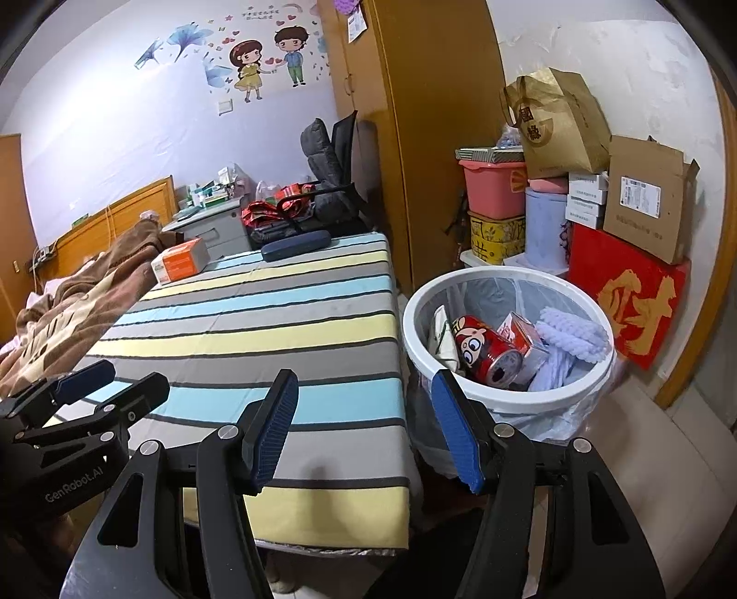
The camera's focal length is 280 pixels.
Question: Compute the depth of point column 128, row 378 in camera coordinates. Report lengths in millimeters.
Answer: 282 millimeters

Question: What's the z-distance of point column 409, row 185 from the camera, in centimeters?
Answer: 92.7 centimeters

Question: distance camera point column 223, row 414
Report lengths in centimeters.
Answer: 22.7 centimeters

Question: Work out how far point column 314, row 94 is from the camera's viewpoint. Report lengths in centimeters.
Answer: 129.9 centimeters

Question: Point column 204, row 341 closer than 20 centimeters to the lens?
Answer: no

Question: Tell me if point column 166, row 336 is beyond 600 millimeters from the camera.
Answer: no

